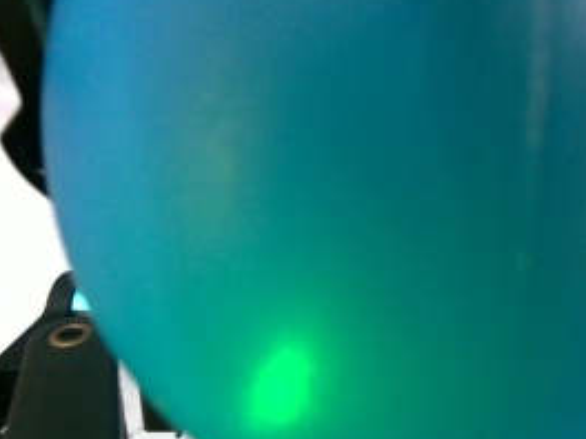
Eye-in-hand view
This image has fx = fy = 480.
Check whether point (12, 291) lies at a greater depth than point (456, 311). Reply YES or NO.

YES

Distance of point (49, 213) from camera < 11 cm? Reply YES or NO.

NO

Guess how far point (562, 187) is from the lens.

Maybe 4.5 cm.

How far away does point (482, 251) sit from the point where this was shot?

4.6 cm, roughly.

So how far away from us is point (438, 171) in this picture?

I'd estimate 4.4 cm.

